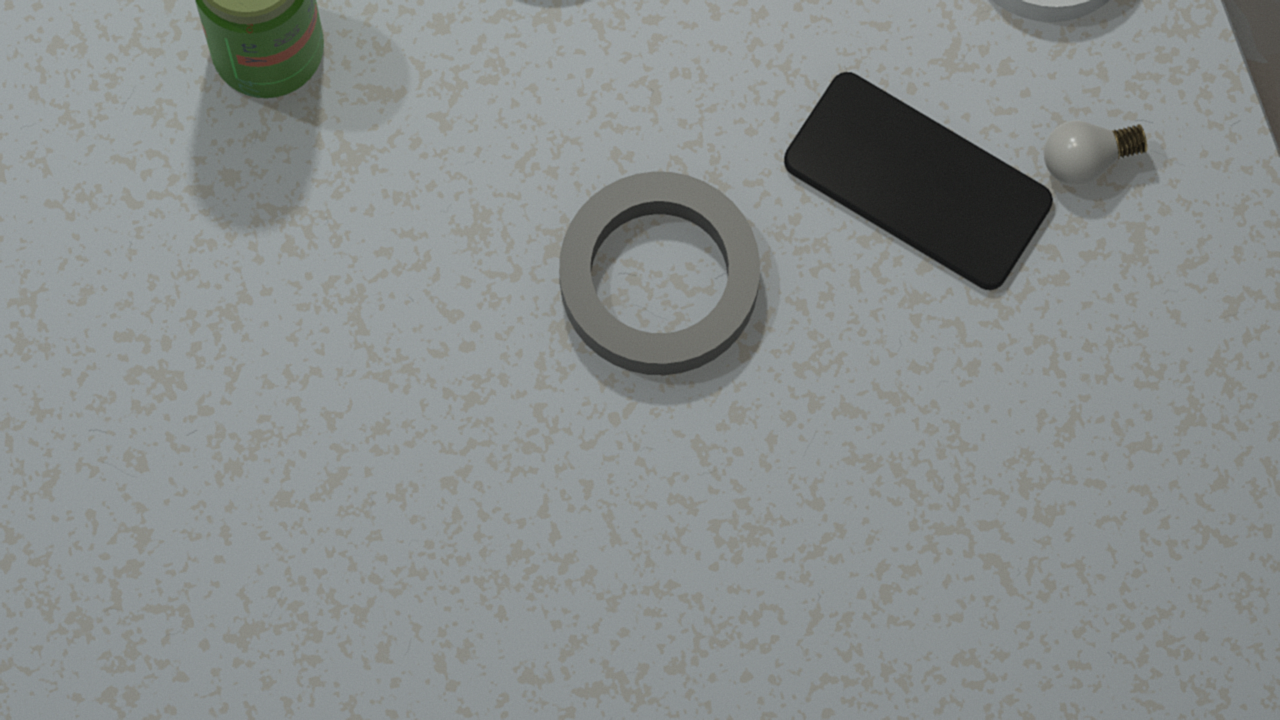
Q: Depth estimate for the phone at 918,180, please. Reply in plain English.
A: Roughly 7.2 ft.
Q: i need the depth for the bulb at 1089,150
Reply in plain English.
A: I'd say 7.1 ft.
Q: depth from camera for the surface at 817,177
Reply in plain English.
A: Close to 7.2 ft.
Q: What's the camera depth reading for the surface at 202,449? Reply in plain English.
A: 7.1 ft, roughly.
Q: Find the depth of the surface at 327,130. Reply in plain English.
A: The depth is 7.3 ft.
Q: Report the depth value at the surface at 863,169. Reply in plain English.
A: About 7.2 ft.
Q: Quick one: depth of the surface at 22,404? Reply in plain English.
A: Somewhere near 7.1 ft.
